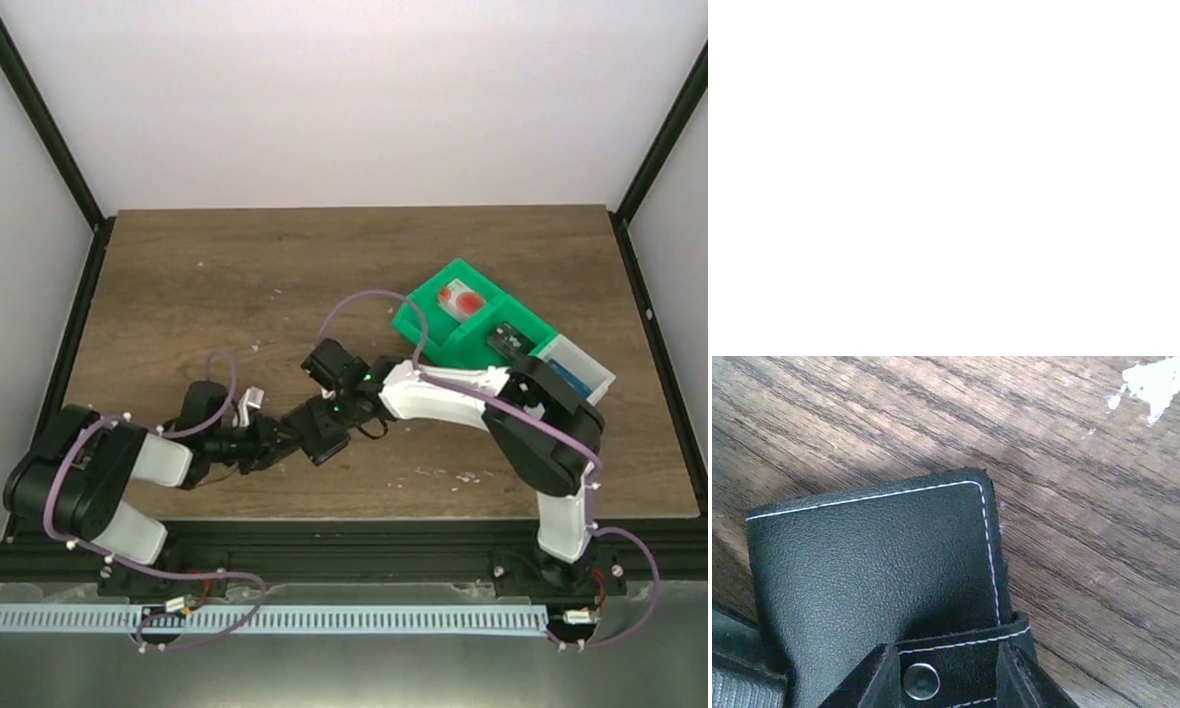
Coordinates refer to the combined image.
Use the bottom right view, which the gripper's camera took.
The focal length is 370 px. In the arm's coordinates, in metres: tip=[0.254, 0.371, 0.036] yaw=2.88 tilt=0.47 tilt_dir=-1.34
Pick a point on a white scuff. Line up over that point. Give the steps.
White scuff: pixel (1158, 379)
Where the gripper would land: (948, 666)
Gap right in the image ≈ 0.053 m
Gap up in the image ≈ 0.074 m
Image right, in the arm's axes = (cos(yaw), sin(yaw)) = (cos(2.88), sin(2.88)) = (-0.966, 0.259)
Image up, in the arm's axes = (-sin(yaw), cos(yaw)) = (-0.259, -0.966)
Move = gap right · image right + gap up · image up = 0.053 · (-0.966, 0.259) + 0.074 · (-0.259, -0.966) = (-0.070, -0.058) m
Goal = tip + move = (0.254, 0.371) + (-0.070, -0.058) = (0.184, 0.313) m
Distance to move = √((-0.070)² + (-0.058)²) = 0.091 m
Lined up to begin with (within 0.02 m)? 0.091 ≥ 0.02, so no
